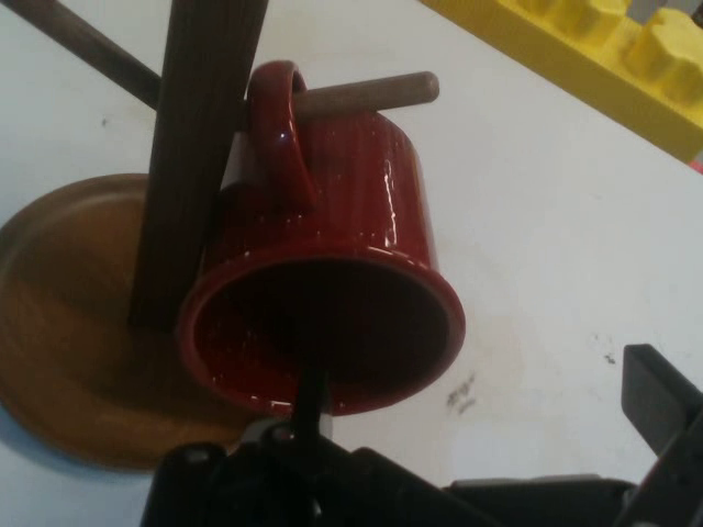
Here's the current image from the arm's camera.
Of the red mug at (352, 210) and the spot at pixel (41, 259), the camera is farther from the spot at pixel (41, 259).
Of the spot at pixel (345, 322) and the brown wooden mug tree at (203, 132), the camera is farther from the spot at pixel (345, 322).
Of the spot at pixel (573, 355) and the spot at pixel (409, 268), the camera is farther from the spot at pixel (573, 355).
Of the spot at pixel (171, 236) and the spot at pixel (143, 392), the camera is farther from the spot at pixel (143, 392).
